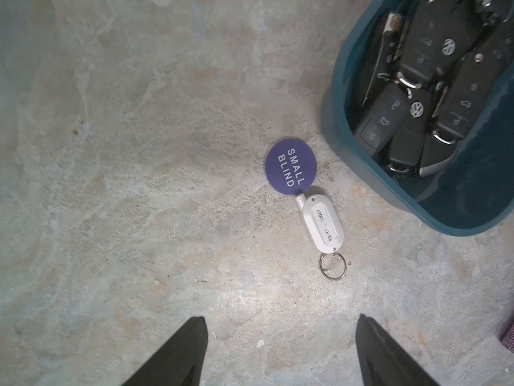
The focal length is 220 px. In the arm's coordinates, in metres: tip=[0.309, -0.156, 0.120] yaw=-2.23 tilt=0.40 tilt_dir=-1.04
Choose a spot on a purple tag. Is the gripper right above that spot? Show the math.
Purple tag: pixel (289, 161)
Where the gripper would land: (265, 248)
Gap right in the image ≈ 0.021 m
Gap up in the image ≈ 0.074 m
Image right, in the arm's axes = (cos(yaw), sin(yaw)) = (cos(-2.23), sin(-2.23)) = (-0.612, -0.790)
Image up, in the arm's axes = (-sin(yaw), cos(yaw)) = (0.790, -0.612)
Move = gap right × image right + gap up × image up = 0.021 × (-0.612, -0.790) + 0.074 × (0.790, -0.612) = (0.046, -0.062) m
New position = tip + move = (0.309, -0.156) + (0.046, -0.062) = (0.355, -0.218) m
Distance to move = √(0.046² + (-0.062)²) = 0.077 m
Lined up (within 0.02 m)? 0.077 ≥ 0.02, so no
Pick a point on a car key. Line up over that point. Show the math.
Car key: pixel (488, 60)
Where the gripper would land: (265, 248)
Gap right in the image ≈ 0.180 m
Gap up in the image ≈ 0.148 m
Image right, in the arm's axes = (cos(yaw), sin(yaw)) = (cos(-2.23), sin(-2.23)) = (-0.612, -0.790)
Image up, in the arm's axes = (-sin(yaw), cos(yaw)) = (0.790, -0.612)
Move = gap right × image right + gap up × image up = 0.180 × (-0.612, -0.790) + 0.148 × (0.790, -0.612) = (0.007, -0.233) m
New position = tip + move = (0.309, -0.156) + (0.007, -0.233) = (0.316, -0.389) m
Distance to move = √(0.007² + (-0.233)²) = 0.233 m
Lined up already (within 0.02 m)? 0.233 ≥ 0.02, so no
